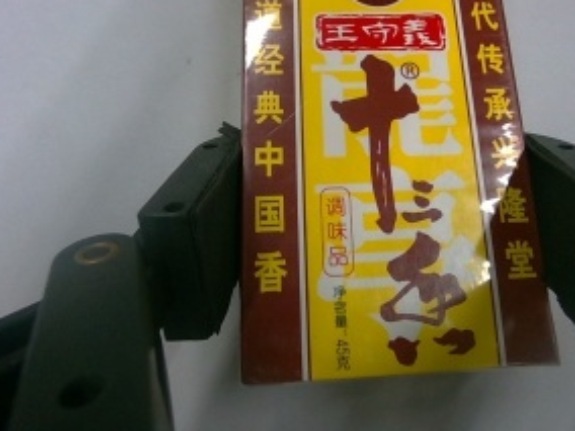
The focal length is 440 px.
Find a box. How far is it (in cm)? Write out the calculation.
Pixel: (393, 286)
Edge pixels: (245, 163), (525, 163)
Span in the image = 525 - 245 = 280 px
Real span: about 5.2 cm
Depth = focal length * real span / span in the image = 440 * 5.2 / 280 = 8.2 cm
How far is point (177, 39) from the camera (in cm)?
11.4
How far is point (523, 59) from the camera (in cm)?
12.7
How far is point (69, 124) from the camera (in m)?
0.105
